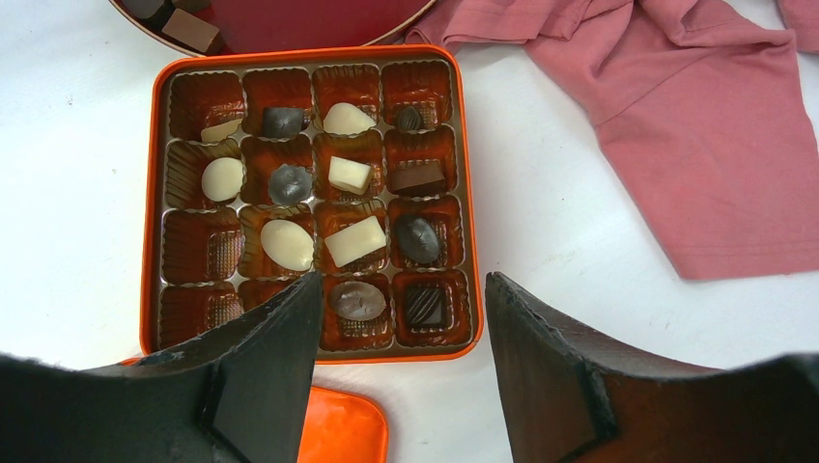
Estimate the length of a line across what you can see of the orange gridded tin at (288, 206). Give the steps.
Physical size: about 18.1 cm
Opposite edges: (147, 211), (470, 201)
Size in the image = sqrt((470 - 147)^2 + (211 - 201)^2) = 323 px
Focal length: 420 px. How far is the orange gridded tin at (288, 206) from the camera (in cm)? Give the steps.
Depth = focal length * physical size / size in the image = 420 * 18.1 / 323 = 23.5 cm
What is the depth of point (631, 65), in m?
0.295
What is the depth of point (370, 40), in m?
0.303
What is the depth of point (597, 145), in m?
0.299
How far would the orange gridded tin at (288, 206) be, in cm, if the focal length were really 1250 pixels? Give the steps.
Depth = focal length * physical size / size in the image = 1250 * 18.1 / 323 = 70.0 cm
